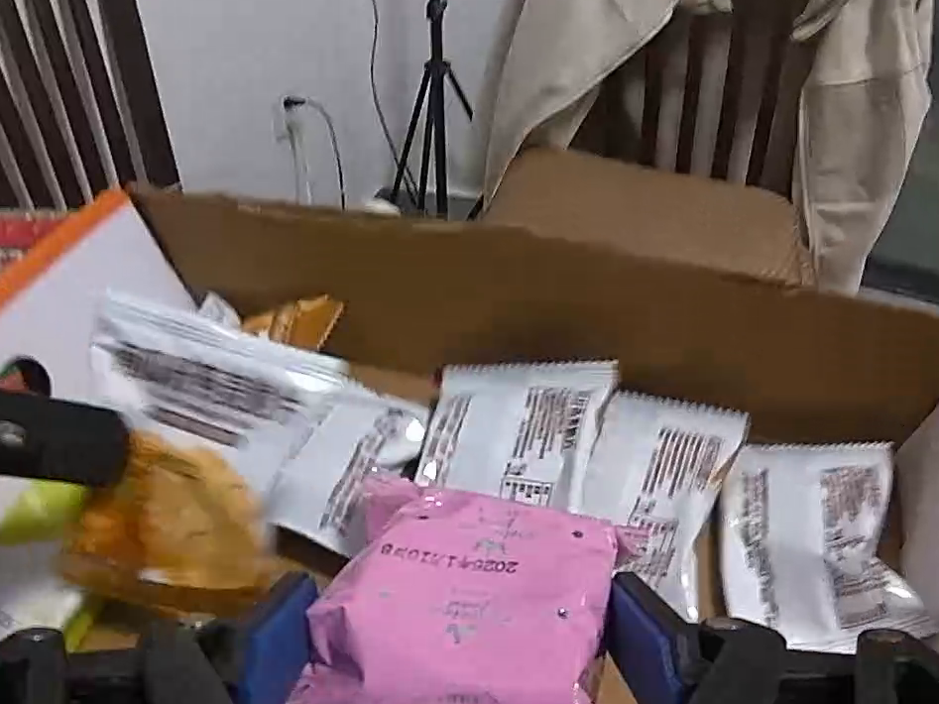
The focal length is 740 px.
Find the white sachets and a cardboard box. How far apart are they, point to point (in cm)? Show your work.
White sachets: pixel (521, 442), depth ≈ 21.9 cm
Cardboard box: pixel (669, 313), depth ≈ 22.6 cm
Difference in the image plane ≈ 6.3 cm
Depth difference = 22.6 - 21.9 = 0.7 cm
Straight-line distance = √(difference in the image plane² + depth difference²) = √(6.3² + 0.7²) = 6.3 cm
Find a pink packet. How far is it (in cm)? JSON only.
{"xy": [461, 621], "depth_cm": 12.8}
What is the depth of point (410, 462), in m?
0.226
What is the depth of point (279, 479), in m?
0.212
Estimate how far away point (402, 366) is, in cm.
27.0
